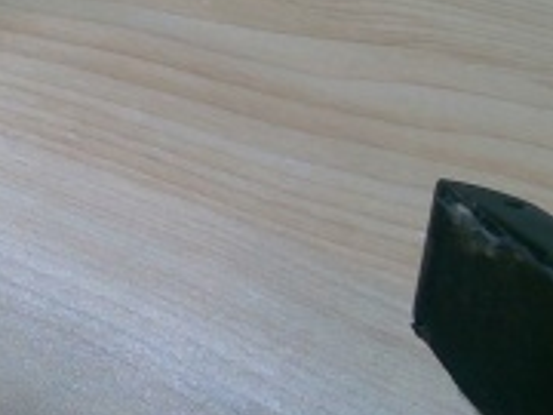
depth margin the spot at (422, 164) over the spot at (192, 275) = 1.4in
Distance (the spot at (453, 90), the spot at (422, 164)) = 1.3in
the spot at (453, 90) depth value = 7.7in
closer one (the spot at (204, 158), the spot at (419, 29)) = the spot at (204, 158)
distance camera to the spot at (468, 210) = 3.6in
